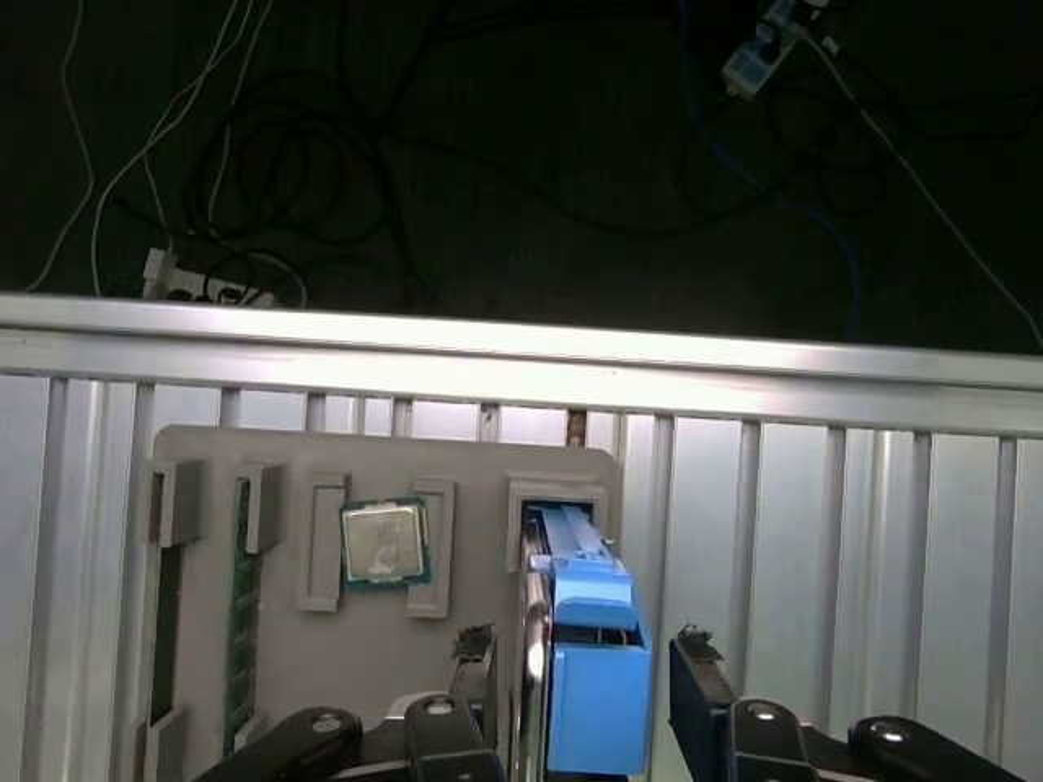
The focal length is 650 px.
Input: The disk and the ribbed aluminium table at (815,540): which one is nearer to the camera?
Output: The disk.
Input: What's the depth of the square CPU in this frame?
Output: Approx. 27.2 cm.
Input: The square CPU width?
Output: Approx. 3.6 cm.
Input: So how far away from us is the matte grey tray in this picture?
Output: Approx. 28.2 cm.
